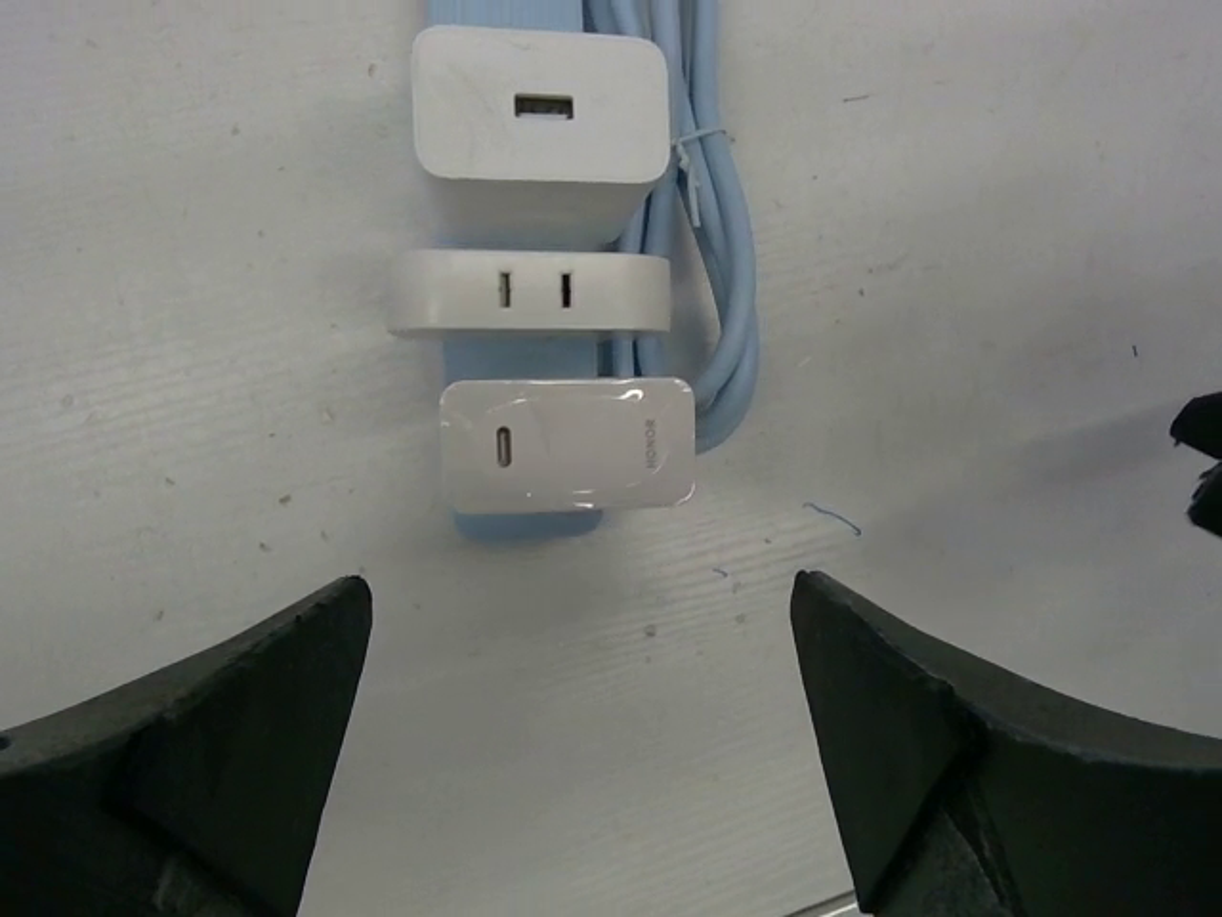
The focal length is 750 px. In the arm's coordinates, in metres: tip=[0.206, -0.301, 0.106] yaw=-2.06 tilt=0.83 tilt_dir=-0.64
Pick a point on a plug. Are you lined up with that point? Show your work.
Plug: at (587, 444)
Spot straight below the gripper: (547, 533)
Gap right in the picture ≈ 0.003 m
Gap up in the picture ≈ 0.029 m
Picture right, in the arm's axes = (cos(yaw), sin(yaw)) = (cos(-2.06), sin(-2.06)) = (-0.470, -0.883)
Picture up, in the arm's axes = (-sin(yaw), cos(yaw)) = (0.883, -0.470)
Move = gap right × picture right + gap up × picture up = 0.003 × (-0.470, -0.883) + 0.029 × (0.883, -0.470) = (0.024, -0.016) m
Target = tip + move = (0.206, -0.301) + (0.024, -0.016) = (0.230, -0.317) m
Distance to move = √(0.024² + (-0.016)²) = 0.029 m
Lined up (within 0.02 m)? 0.029 ≥ 0.02, so no
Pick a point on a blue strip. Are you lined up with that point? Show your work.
Blue strip: at (472, 354)
Spot straight below the gripper: (547, 533)
Gap right in the picture ≈ -0.023 m
Gap up in the picture ≈ 0.054 m
Picture right, in the arm's axes = (cos(yaw), sin(yaw)) = (cos(-2.06), sin(-2.06)) = (-0.470, -0.883)
Picture up, in the arm's axes = (-sin(yaw), cos(yaw)) = (0.883, -0.470)
Move = gap right × picture right + gap up × picture up = -0.023 × (-0.470, -0.883) + 0.054 × (0.883, -0.470) = (0.058, -0.005) m
Target = tip + move = (0.206, -0.301) + (0.058, -0.005) = (0.264, -0.306) m
Distance to move = √(0.058² + (-0.005)²) = 0.058 m
Lined up (within 0.02 m)? 0.058 ≥ 0.02, so no
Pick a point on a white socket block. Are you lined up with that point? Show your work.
White socket block: at (541, 125)
Spot straight below the gripper: (547, 533)
Gap right in the picture ≈ -0.007 m
Gap up in the picture ≈ 0.095 m
Picture right, in the arm's axes = (cos(yaw), sin(yaw)) = (cos(-2.06), sin(-2.06)) = (-0.470, -0.883)
Picture up, in the arm's axes = (-sin(yaw), cos(yaw)) = (0.883, -0.470)
Move = gap right × picture right + gap up × picture up = -0.007 × (-0.470, -0.883) + 0.095 × (0.883, -0.470) = (0.087, -0.038) m
Target = tip + move = (0.206, -0.301) + (0.087, -0.038) = (0.293, -0.339) m
Distance to move = √(0.087² + (-0.038)²) = 0.095 m
Lined up (within 0.02 m)? 0.095 ≥ 0.02, so no
